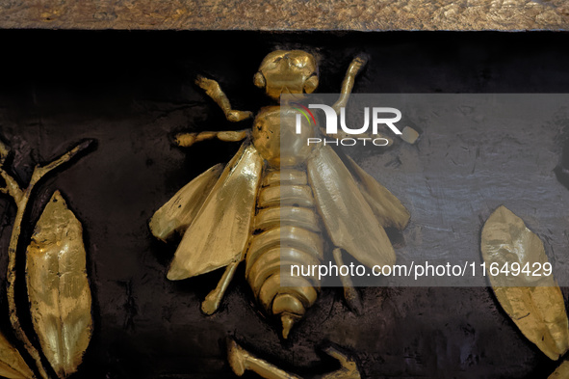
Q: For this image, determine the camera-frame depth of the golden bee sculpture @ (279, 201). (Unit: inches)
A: Estimated at 12.7 inches.
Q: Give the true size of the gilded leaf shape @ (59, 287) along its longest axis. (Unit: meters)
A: I'd say 0.075 meters.
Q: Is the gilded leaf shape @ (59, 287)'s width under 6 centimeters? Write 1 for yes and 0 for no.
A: 1
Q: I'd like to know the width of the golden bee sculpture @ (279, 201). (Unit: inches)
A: Best guess: 4.1 inches.
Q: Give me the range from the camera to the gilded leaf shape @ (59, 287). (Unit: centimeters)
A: 32.4 centimeters.
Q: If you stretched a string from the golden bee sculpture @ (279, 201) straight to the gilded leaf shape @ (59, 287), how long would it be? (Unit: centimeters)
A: Roughly 9.8 centimeters in a straight line.
